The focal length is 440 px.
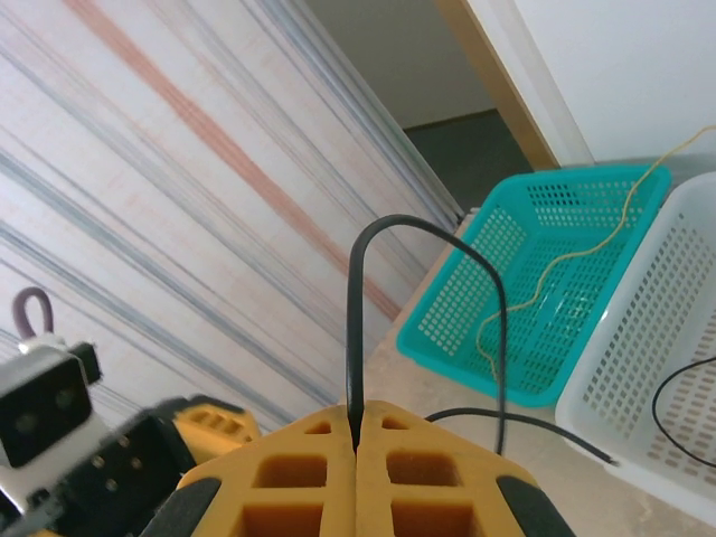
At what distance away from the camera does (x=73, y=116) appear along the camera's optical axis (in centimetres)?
60.7

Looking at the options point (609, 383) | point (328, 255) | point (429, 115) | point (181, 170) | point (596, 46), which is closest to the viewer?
point (609, 383)

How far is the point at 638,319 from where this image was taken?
1.521 feet

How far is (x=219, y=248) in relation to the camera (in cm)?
73.5

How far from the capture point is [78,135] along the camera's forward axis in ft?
2.013

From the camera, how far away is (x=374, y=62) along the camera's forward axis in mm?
3178

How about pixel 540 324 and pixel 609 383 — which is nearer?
pixel 609 383

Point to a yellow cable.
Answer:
(539,285)

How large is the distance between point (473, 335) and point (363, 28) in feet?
9.306

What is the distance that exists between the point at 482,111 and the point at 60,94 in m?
2.785

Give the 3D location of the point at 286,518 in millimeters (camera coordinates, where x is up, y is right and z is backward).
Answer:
(-35, -9, -61)

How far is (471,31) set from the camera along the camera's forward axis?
2.144 ft

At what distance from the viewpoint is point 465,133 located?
2994 millimetres

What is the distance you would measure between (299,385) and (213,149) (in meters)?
0.453

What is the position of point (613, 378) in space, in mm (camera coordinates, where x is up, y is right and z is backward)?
(-115, 264, -447)

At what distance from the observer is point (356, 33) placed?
9.907 feet

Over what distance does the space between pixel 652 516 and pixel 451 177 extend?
2465 mm

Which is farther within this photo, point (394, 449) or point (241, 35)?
point (241, 35)
